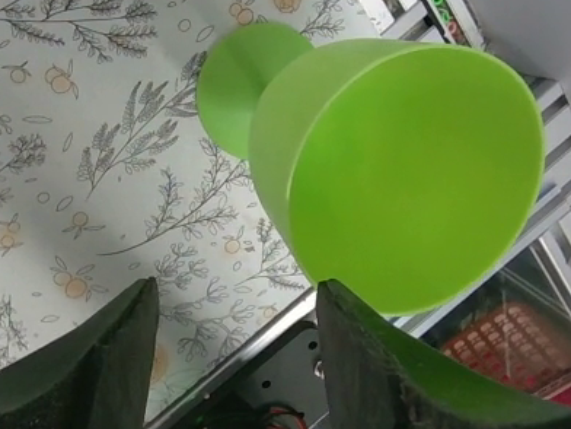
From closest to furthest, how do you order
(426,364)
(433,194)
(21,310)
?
1. (426,364)
2. (433,194)
3. (21,310)

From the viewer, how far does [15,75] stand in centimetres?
27.2

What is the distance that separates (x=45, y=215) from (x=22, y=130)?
0.155ft

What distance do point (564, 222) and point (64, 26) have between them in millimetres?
353

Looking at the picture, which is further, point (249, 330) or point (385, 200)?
point (249, 330)

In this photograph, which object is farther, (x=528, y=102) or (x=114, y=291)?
(x=114, y=291)

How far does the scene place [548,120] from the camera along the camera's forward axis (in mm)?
384

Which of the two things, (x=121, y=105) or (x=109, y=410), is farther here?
(x=121, y=105)

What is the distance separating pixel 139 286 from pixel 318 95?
0.072 metres

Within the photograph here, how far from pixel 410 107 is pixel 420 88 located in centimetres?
1.4

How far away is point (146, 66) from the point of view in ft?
0.954

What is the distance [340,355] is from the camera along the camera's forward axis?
11.6 cm

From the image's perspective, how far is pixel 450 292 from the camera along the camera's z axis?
18.7 cm

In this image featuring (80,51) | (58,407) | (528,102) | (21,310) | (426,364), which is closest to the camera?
(58,407)

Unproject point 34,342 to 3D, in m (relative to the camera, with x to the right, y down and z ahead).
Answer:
(-0.148, 0.075, 0.323)

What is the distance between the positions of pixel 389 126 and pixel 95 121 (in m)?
0.154

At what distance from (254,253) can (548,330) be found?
297 millimetres

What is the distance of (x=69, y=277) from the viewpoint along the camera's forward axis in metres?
0.317

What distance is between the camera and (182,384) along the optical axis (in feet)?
1.202

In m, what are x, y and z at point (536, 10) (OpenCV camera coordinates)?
(0.143, -0.116, 0.336)

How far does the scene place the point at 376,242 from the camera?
0.709ft

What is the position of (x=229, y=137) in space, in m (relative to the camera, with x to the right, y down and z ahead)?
(-0.032, -0.042, 0.317)

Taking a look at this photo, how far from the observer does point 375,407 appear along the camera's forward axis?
3.44 inches
